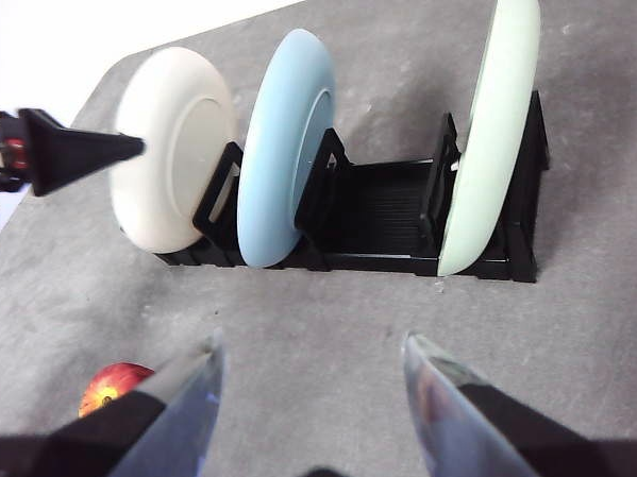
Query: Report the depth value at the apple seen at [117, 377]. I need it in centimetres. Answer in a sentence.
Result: From the lens, the apple seen at [117, 377] is about 41.0 centimetres away.
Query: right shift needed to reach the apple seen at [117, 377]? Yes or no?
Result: No
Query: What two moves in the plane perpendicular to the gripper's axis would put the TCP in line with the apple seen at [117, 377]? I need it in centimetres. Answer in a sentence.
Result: The in-plane displacement from the gripper axis to the apple seen at [117, 377] amounts to 16.8 centimetres left and 17.5 centimetres down.
